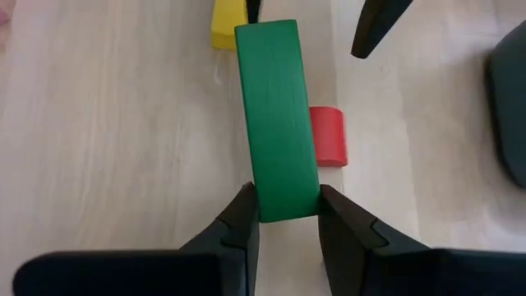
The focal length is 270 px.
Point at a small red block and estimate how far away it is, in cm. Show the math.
Location: (327, 122)
Opposite edges: (325, 107), (333, 166)
Size in pixels = √((333 − 325)² + (166 − 107)²) = 60 px
Actual size ≈ 3.2 cm
Distance from the camera = focal length × actual size ÷ size in pixels = 270 × 3.2 ÷ 60 = 14.4 cm
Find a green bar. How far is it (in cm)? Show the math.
Location: (267, 40)
Opposite edges: (264, 23), (291, 218)
Size in pixels = √((291 − 264)² + (218 − 23)²) = 197 px
Actual size ≈ 7.1 cm
Distance from the camera = focal length × actual size ÷ size in pixels = 270 × 7.1 ÷ 197 = 9.7 cm
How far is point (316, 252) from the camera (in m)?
0.144
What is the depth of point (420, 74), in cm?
18.6
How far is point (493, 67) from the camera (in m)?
0.183
